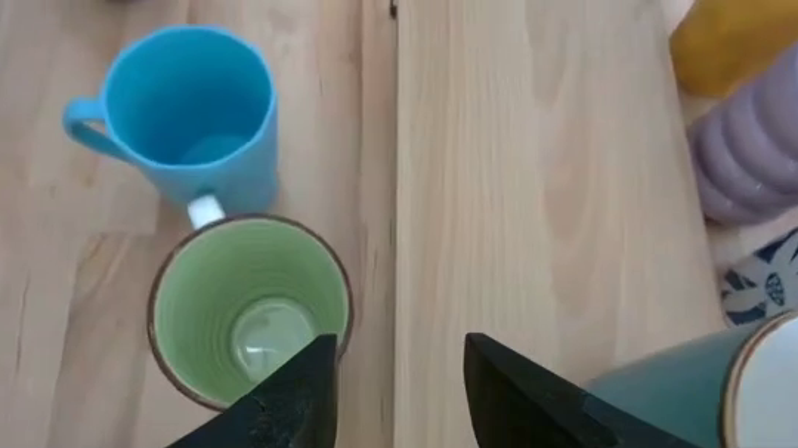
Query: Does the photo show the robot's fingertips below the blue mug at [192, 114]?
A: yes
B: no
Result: A
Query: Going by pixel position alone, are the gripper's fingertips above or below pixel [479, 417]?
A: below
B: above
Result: B
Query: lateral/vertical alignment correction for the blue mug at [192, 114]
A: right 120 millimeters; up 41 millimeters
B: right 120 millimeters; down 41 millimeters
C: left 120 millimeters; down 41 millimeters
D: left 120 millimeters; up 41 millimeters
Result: D
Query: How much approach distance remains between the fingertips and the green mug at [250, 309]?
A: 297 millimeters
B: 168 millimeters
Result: B
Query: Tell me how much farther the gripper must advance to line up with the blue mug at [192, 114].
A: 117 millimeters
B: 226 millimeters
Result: B
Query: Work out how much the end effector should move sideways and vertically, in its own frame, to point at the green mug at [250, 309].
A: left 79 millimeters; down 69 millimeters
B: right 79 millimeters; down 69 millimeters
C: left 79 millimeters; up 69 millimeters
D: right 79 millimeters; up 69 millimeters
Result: A
